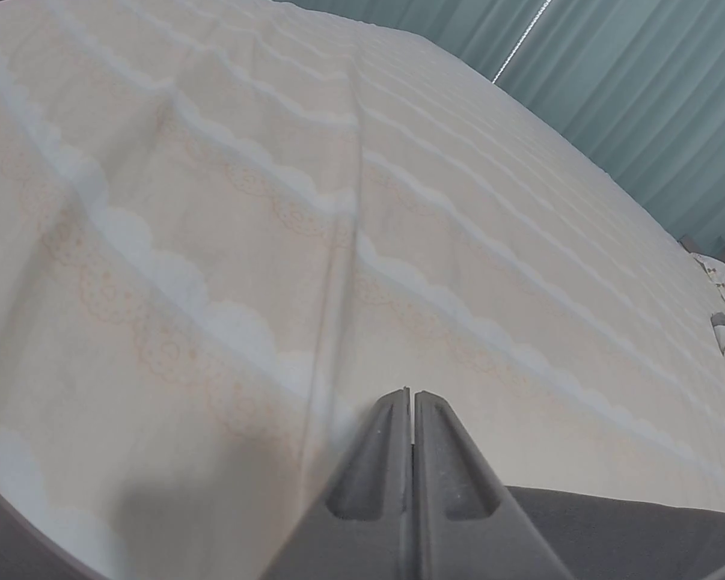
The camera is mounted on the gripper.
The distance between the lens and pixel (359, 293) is 13.2 cm.
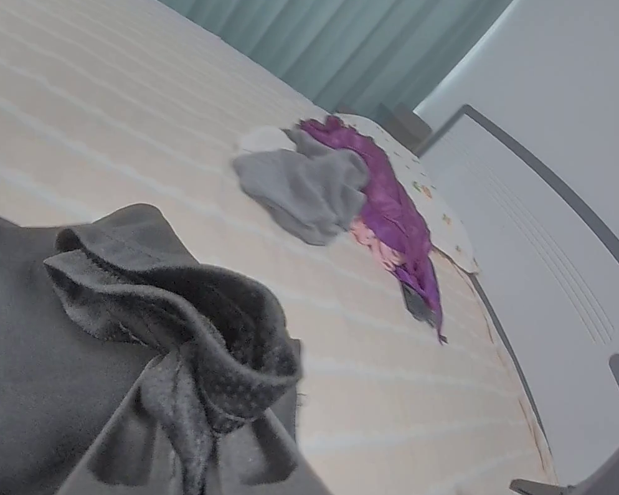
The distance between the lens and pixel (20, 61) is 23.2 cm.
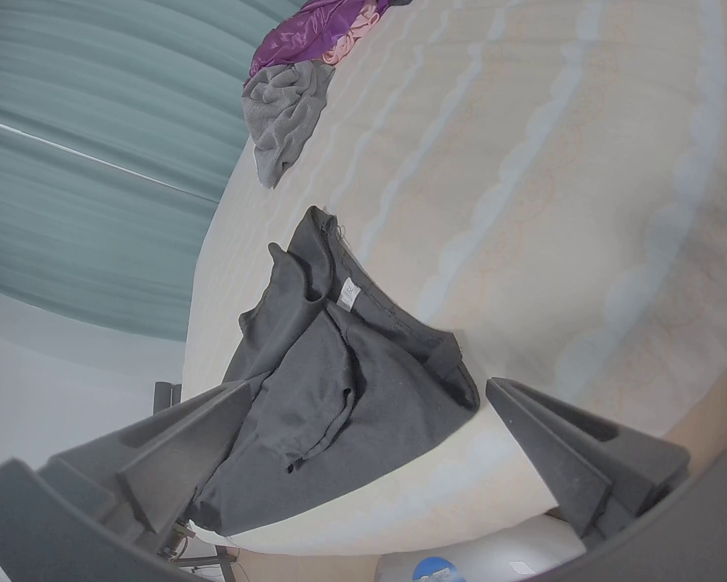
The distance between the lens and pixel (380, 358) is 14.4 cm.
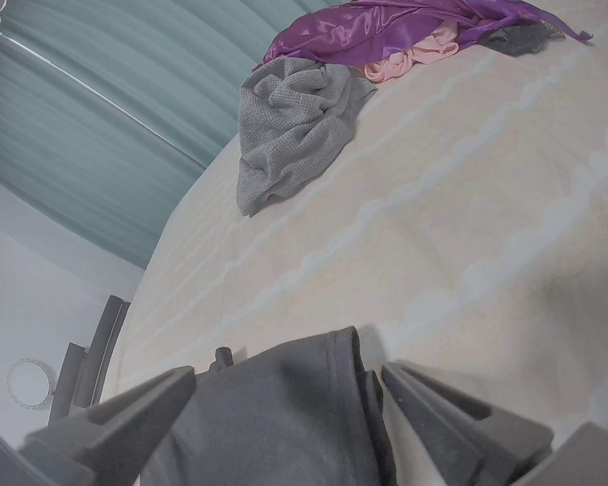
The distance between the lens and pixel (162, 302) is 41.4 cm.
